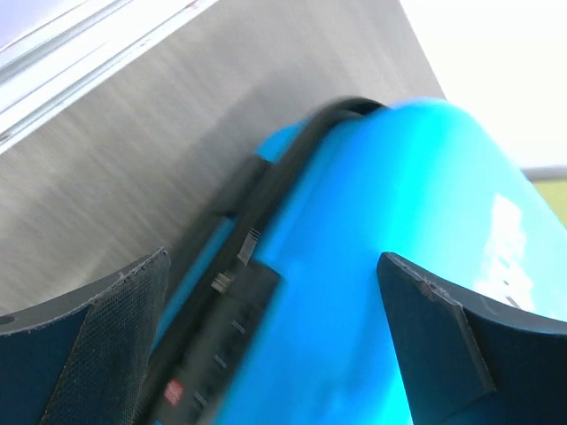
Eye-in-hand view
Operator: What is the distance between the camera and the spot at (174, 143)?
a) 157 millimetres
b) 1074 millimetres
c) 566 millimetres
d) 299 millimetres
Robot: d)
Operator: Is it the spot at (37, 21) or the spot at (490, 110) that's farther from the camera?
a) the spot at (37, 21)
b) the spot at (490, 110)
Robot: b)
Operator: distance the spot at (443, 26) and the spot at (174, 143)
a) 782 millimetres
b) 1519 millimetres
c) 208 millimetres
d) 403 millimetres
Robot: d)
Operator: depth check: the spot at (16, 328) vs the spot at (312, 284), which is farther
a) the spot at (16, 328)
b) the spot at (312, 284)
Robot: b)
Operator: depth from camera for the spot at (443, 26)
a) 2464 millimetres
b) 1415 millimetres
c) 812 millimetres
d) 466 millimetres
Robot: d)
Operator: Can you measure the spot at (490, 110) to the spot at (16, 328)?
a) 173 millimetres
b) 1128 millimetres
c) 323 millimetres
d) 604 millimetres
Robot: d)
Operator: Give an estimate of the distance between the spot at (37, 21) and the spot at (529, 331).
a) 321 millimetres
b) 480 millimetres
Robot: a)
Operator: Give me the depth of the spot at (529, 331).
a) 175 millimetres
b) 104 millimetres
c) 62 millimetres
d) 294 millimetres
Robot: c)
